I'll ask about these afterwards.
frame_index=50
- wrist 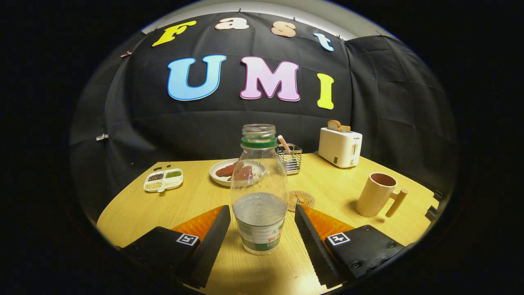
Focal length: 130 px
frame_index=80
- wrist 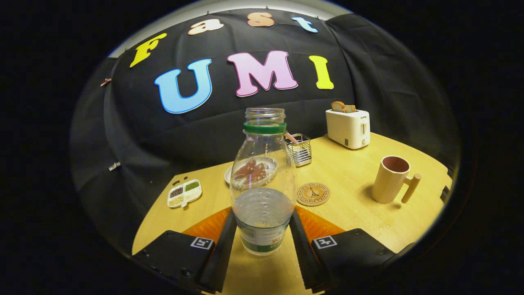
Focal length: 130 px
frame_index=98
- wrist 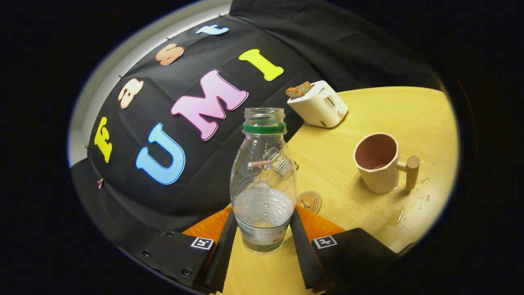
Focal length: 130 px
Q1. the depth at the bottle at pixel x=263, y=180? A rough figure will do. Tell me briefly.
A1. 92 millimetres, roughly.

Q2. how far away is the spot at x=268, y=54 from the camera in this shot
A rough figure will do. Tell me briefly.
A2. 661 millimetres or so.

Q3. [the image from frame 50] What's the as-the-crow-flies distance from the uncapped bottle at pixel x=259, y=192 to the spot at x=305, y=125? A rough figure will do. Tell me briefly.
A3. Straight line: 741 millimetres.

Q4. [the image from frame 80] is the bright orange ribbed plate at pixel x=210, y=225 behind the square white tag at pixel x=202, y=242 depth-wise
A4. Yes

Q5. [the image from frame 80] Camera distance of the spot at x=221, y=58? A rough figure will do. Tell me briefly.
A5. It's roughly 499 millimetres from the lens.

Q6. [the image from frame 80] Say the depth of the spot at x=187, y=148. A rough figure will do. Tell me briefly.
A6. Somewhere near 604 millimetres.

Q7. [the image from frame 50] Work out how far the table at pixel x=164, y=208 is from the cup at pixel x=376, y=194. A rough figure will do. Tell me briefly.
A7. I get 491 millimetres.

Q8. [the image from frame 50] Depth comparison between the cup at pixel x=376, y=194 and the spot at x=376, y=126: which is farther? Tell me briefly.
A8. The spot at x=376, y=126, by depth.

